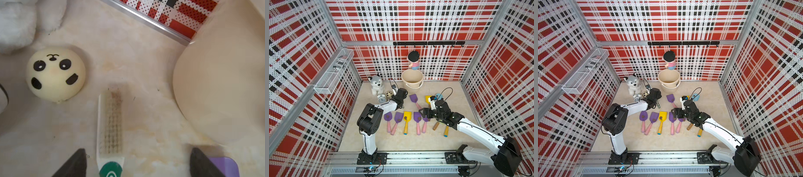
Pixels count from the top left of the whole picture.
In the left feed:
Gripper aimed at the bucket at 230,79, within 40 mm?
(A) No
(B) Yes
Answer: A
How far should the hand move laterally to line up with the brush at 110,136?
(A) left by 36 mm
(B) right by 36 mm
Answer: A
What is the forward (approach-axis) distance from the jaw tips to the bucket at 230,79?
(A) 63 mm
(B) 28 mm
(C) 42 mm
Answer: A
